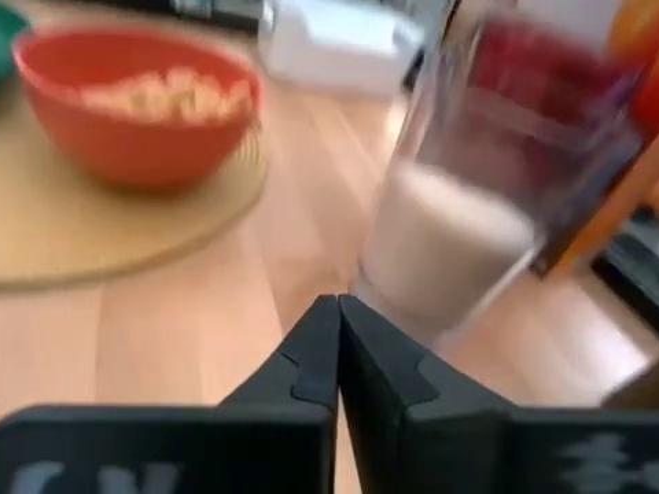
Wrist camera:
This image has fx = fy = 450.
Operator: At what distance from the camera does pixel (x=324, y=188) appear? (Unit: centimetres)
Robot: Roughly 36.6 centimetres from the viewpoint.
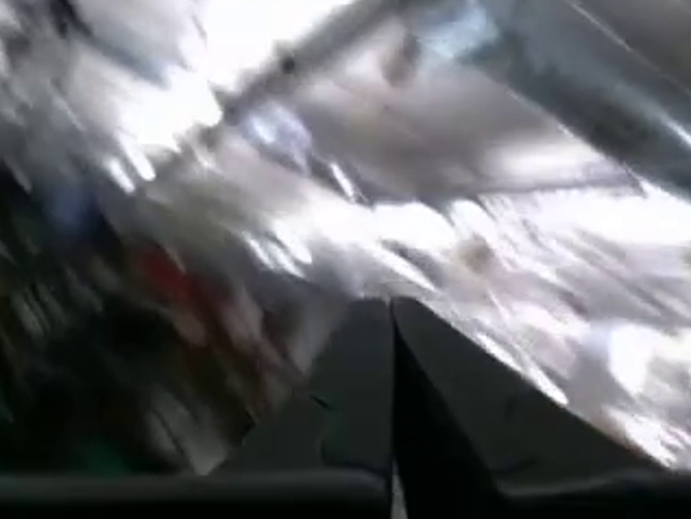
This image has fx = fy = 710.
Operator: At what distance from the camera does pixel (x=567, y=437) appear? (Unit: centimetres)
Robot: Roughly 6.7 centimetres from the viewpoint.
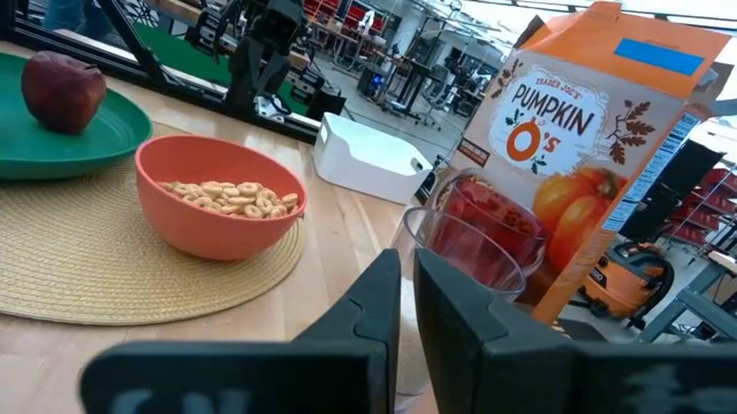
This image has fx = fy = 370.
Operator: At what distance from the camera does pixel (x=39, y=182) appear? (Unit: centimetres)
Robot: Roughly 31.8 centimetres from the viewpoint.
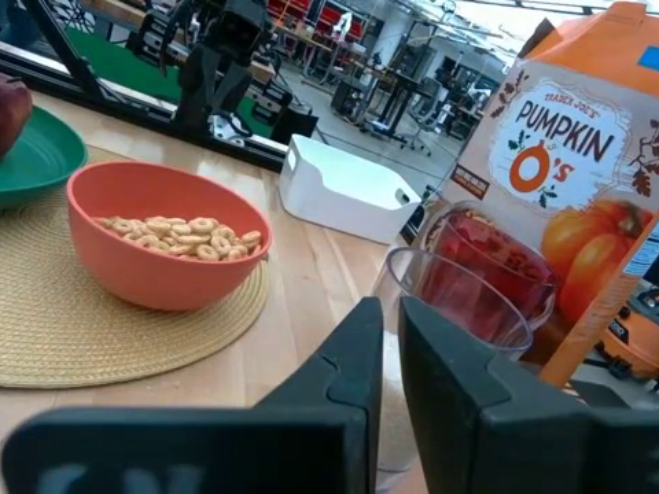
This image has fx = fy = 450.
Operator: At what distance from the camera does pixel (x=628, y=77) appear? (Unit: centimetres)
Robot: Roughly 29.7 centimetres from the viewpoint.
